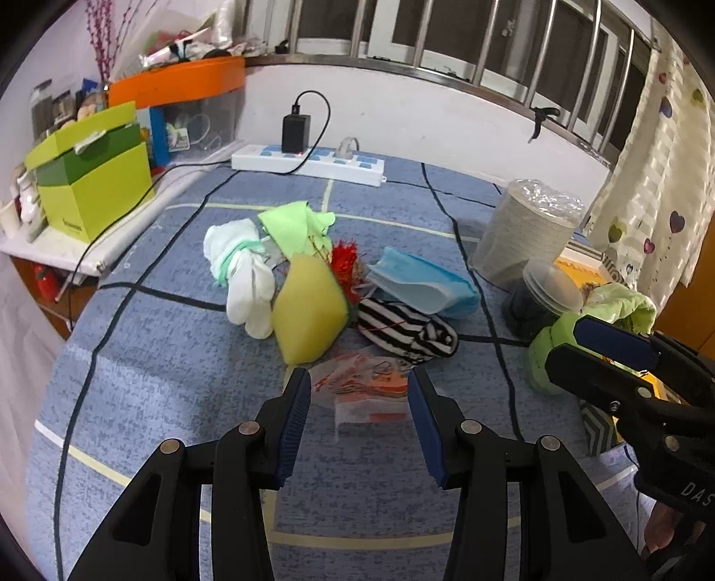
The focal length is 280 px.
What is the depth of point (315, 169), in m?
0.394
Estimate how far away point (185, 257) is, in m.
0.236
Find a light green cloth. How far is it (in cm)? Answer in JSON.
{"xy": [290, 228], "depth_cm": 26.1}
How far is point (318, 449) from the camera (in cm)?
14.8
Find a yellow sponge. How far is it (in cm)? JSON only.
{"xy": [308, 309], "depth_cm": 15.5}
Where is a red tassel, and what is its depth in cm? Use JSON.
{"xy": [346, 261], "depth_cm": 23.8}
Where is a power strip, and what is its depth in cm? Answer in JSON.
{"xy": [308, 163], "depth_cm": 39.0}
